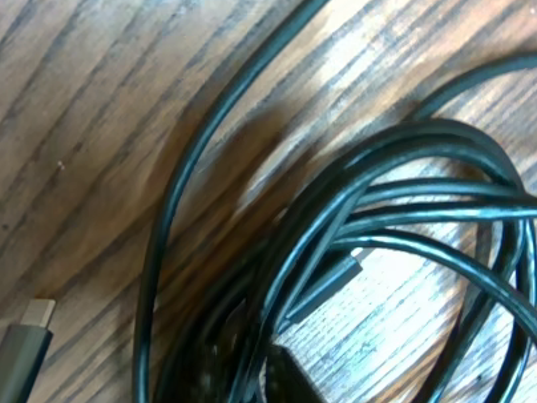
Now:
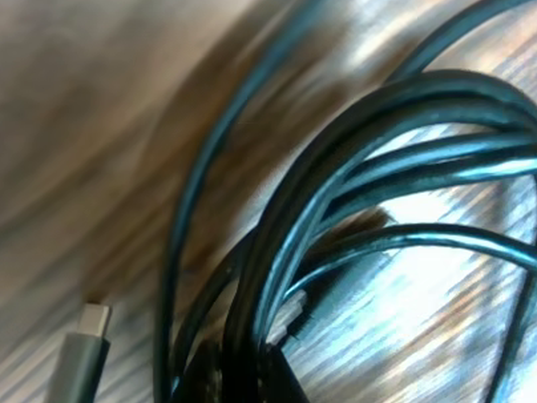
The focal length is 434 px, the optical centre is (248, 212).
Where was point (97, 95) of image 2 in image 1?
[85, 214]
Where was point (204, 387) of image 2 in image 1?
on the gripper
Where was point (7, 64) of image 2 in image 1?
[9, 195]
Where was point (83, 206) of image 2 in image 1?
[75, 305]
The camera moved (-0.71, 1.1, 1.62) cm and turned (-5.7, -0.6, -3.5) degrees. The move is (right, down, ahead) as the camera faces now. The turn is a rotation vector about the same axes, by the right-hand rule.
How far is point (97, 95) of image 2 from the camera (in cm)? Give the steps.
In image 1: (85, 214)
Lens distortion: small
With the camera's turn undone = (85, 214) rotated by (5.7, 0.6, 3.5) degrees = (91, 161)
Disparity in y = 161 − 95 = 66 px
Pixels from centre = 161 − 212 = -51 px
Depth = (focal length × move down − pixels from centre × move ahead) / disparity = (434 × 1.1 − (-51) × 1.62) / 66 = (477.4 − (-82.62)) / 66 = 560.02 / 66 = 8.5 cm
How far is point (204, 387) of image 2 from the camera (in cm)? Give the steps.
In image 1: it moves with the camera, so can't triangulate
Estimated depth ≈ 7.1 cm
